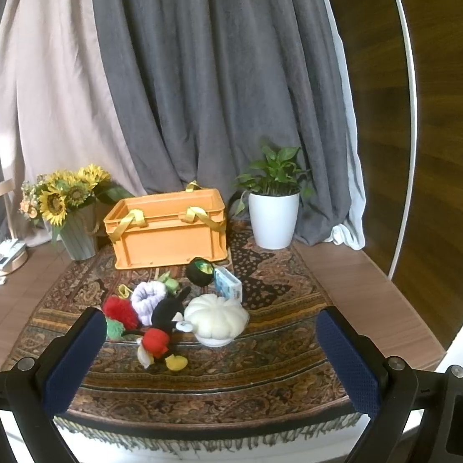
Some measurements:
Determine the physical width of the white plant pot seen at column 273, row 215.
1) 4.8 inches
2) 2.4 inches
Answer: 1
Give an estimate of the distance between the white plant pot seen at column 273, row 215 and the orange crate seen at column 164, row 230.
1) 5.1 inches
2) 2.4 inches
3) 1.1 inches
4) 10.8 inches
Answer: 4
